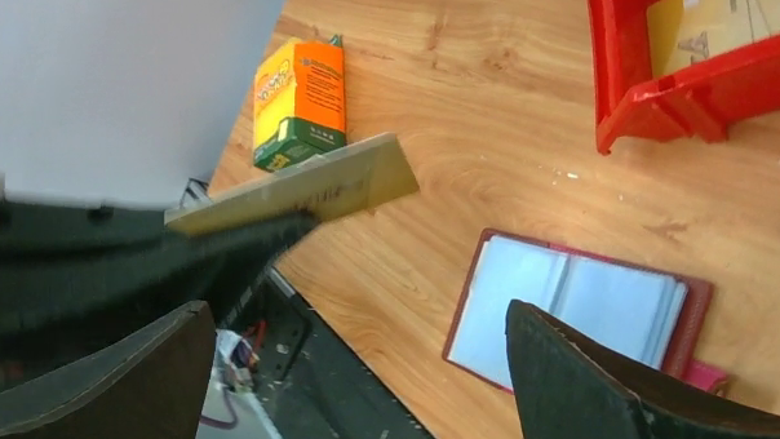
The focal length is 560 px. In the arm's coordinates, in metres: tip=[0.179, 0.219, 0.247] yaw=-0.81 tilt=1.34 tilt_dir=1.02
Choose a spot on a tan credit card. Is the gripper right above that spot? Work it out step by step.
Tan credit card: pixel (354, 178)
Where the gripper would land: (669, 382)
Gap right in the picture: about -0.018 m
Gap up in the picture: about 0.055 m
Picture right, in the arm's axes = (cos(yaw), sin(yaw)) = (cos(-0.81), sin(-0.81)) = (0.689, -0.724)
Picture up, in the arm's axes = (-sin(yaw), cos(yaw)) = (0.724, 0.689)
Move = gap right * picture right + gap up * picture up = -0.018 * (0.689, -0.724) + 0.055 * (0.724, 0.689) = (0.027, 0.051) m
Goal = tip + move = (0.179, 0.219) + (0.027, 0.051) = (0.206, 0.270) m
Distance to move = sqrt(0.027^2 + 0.051^2) = 0.058 m
Lined up (within 0.02 m)? 0.058 >= 0.02, so no
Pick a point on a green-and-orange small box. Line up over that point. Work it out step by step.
Green-and-orange small box: pixel (301, 75)
Where the gripper would land: (669, 382)
Gap right in the picture: about -0.265 m
Gap up in the picture: about 0.315 m
Picture right, in the arm's axes = (cos(yaw), sin(yaw)) = (cos(-0.81), sin(-0.81)) = (0.689, -0.724)
Picture up, in the arm's axes = (-sin(yaw), cos(yaw)) = (0.724, 0.689)
Move = gap right * picture right + gap up * picture up = -0.265 * (0.689, -0.724) + 0.315 * (0.724, 0.689) = (0.045, 0.409) m
Goal = tip + move = (0.179, 0.219) + (0.045, 0.409) = (0.224, 0.628) m
Distance to move = sqrt(0.045^2 + 0.409^2) = 0.411 m
Already lined up (within 0.02 m)? 0.411 >= 0.02, so no
